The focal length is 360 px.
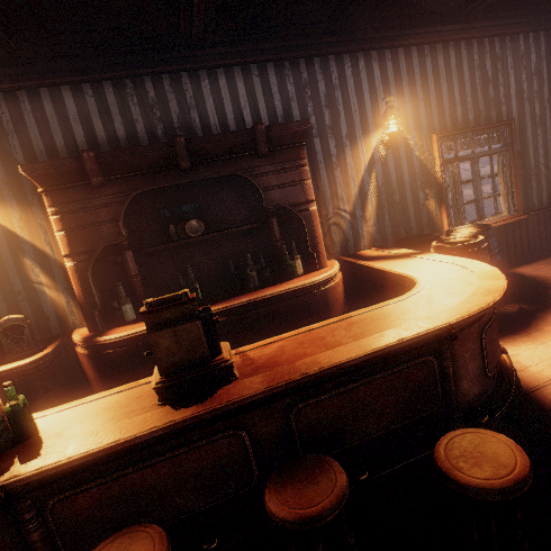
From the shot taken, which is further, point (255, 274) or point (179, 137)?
point (255, 274)

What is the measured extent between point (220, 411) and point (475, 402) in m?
1.98

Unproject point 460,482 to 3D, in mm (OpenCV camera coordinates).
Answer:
(801, 892, 1551)

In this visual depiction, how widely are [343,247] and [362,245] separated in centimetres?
31

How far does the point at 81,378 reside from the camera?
15.2 ft

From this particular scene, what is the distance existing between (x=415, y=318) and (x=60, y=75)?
4.52 metres

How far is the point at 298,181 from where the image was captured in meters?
4.55

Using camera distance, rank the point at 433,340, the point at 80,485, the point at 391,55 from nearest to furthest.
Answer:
the point at 80,485 → the point at 433,340 → the point at 391,55

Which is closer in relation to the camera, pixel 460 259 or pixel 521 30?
pixel 460 259

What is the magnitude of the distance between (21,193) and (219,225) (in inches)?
87.8

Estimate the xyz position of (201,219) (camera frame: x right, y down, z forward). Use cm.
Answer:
(-88, -68, 437)

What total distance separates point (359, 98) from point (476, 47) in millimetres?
2205

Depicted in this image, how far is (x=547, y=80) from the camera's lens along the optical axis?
18.7 ft

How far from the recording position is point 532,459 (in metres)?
2.37

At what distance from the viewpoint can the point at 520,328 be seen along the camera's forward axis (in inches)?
158

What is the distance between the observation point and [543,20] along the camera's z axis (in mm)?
5422

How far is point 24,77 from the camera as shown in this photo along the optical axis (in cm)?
399

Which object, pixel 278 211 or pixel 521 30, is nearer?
pixel 278 211

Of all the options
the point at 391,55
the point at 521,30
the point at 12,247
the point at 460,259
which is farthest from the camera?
the point at 521,30

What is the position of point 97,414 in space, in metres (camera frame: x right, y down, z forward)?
(-1.09, 0.85, 2.32)

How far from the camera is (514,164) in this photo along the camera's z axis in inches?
225

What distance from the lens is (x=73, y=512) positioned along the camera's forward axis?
2.04 meters

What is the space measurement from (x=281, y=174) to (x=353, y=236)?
152 centimetres
